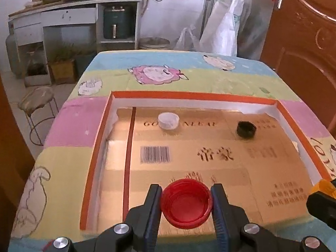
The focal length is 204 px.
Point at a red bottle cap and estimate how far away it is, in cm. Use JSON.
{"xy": [186, 206], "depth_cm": 11.8}
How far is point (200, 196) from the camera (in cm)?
12.1
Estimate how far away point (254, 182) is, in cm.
24.3
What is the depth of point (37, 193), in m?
0.18
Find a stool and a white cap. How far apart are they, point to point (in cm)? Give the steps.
Stool: at (36, 104), depth ≈ 90.3 cm
White cap: at (168, 121), depth ≈ 29.3 cm
Difference across the image ≈ 83.7 cm
Depth difference = 90.3 - 29.3 = 61.0 cm
Straight-line distance = √(difference across the image² + depth difference²) = √(83.7² + 61.0²) = 103.6 cm
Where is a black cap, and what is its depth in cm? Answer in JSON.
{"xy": [246, 129], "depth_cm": 30.2}
